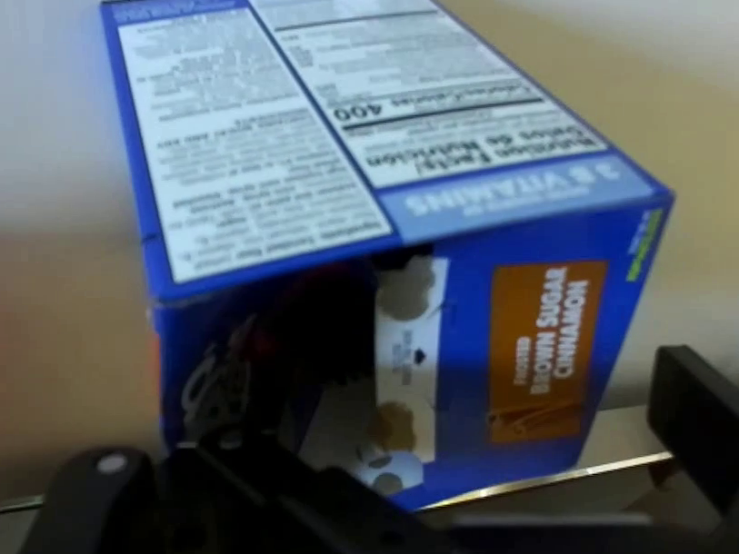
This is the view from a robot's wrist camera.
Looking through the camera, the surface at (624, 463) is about 40 centimetres away.
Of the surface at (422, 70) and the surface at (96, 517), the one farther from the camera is the surface at (422, 70).
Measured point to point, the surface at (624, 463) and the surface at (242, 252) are 36 centimetres apart.
